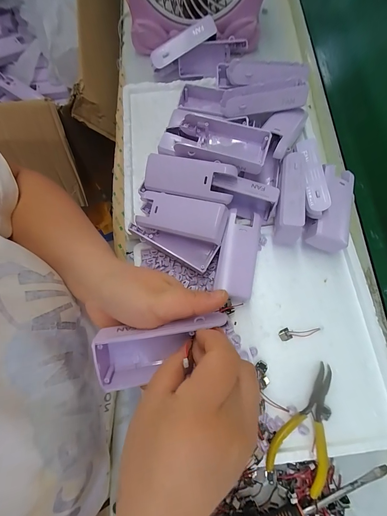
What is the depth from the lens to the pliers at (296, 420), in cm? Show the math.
Edge pixels: (323, 363), (268, 474)
Real span parallel to the image plane ≈ 12.9 cm
Span in the image = √((323 − 268)² + (474 − 363)²) = 124 px
Focal length ≈ 250 px
Depth = focal length × real span / span in the image = 250 × 12.9 / 124 = 26.0 cm
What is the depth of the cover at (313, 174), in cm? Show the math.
Edge pixels: (307, 139), (320, 217)
Real span parallel to the image plane ≈ 9.6 cm
Span in the image = √((320 − 307)² + (217 − 139)²) = 79 px
Depth = focal length × real span / span in the image = 250 × 9.6 / 79 = 30.4 cm
